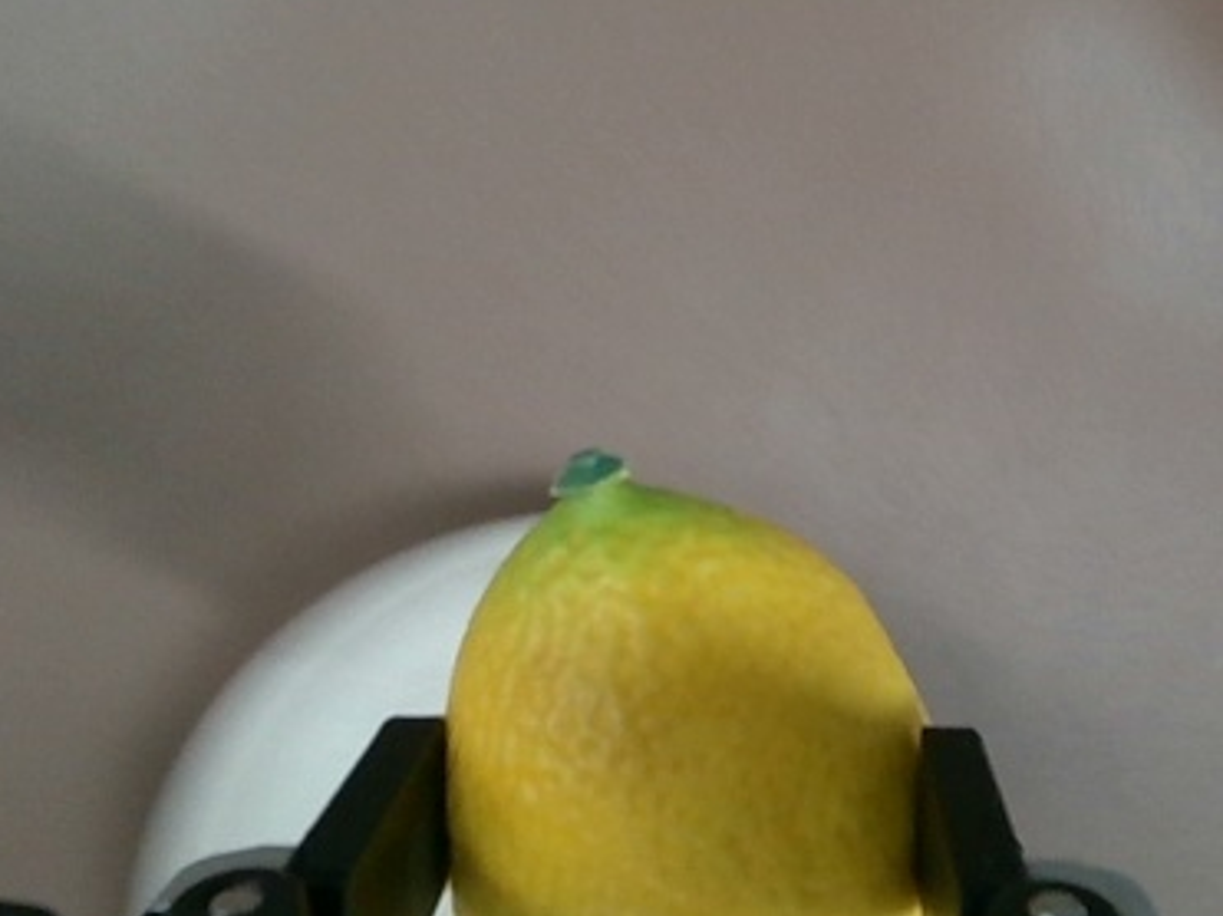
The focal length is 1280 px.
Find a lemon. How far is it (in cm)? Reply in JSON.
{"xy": [687, 789], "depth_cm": 13.0}
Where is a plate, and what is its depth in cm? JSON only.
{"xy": [275, 759], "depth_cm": 29.8}
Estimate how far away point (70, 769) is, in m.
0.300
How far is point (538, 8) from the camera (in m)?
0.320
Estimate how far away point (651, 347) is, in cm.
33.4
